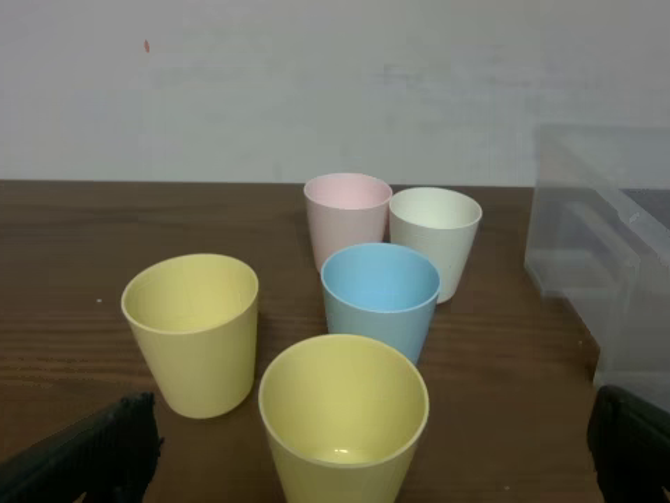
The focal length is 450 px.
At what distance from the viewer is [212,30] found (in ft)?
1.673

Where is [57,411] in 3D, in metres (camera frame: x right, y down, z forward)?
(-0.178, 0.103, 0.302)

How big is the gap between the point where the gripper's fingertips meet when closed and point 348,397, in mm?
162

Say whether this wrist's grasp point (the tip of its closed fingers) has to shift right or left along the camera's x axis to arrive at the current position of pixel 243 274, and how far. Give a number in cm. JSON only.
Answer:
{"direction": "left", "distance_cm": 6.2}

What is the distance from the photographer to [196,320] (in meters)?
0.307

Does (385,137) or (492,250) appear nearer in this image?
(492,250)

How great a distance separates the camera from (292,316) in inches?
14.97

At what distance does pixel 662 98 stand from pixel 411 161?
32.0 cm

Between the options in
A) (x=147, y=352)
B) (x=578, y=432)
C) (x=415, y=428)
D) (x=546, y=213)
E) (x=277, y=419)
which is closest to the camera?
(x=578, y=432)

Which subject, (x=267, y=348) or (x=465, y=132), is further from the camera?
(x=465, y=132)

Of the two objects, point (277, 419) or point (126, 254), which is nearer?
point (277, 419)

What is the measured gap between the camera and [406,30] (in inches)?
19.78

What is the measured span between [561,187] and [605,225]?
2.64 inches

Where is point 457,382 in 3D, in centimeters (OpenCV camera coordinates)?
(8.8, 9.4, 32.0)

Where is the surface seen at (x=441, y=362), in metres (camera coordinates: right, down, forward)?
(0.081, 0.084, 0.336)

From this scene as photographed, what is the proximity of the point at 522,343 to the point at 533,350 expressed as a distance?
0.034 ft

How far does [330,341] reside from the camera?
23.6 cm

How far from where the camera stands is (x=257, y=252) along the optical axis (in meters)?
0.465

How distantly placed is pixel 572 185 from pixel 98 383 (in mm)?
375

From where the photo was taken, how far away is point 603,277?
0.313 meters

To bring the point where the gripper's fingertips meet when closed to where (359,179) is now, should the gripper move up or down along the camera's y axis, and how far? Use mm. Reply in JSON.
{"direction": "up", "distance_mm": 99}

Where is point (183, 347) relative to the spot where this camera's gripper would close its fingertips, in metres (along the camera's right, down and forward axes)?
(-0.085, 0.017, 0.151)

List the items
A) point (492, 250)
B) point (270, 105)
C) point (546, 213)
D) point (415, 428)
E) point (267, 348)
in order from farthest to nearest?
point (270, 105)
point (492, 250)
point (546, 213)
point (267, 348)
point (415, 428)

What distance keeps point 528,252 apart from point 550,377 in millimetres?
142

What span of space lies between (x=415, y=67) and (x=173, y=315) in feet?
1.293

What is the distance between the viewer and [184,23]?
50.7 cm

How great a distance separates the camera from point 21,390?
1.039 ft
